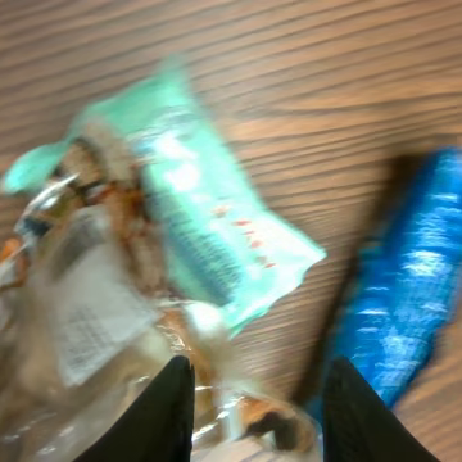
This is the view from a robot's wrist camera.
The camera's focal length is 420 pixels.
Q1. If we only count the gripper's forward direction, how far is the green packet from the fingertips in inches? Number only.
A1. 3.8

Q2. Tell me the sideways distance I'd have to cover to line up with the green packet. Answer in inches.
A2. 0.2 to the left

